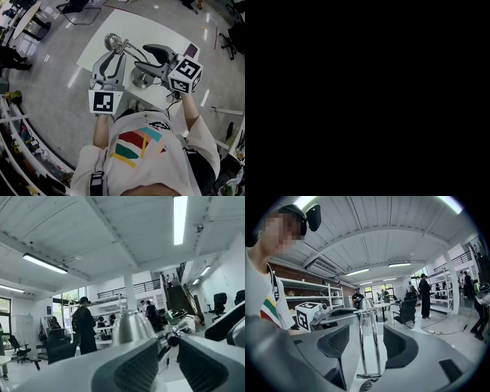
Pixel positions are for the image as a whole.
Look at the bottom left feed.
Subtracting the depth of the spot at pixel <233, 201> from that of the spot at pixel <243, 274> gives 3.5 feet.
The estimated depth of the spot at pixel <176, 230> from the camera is 5.5 feet.
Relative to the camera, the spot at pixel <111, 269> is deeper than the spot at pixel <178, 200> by 9.8 feet.
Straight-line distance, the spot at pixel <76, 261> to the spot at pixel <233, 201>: 13.4 feet.
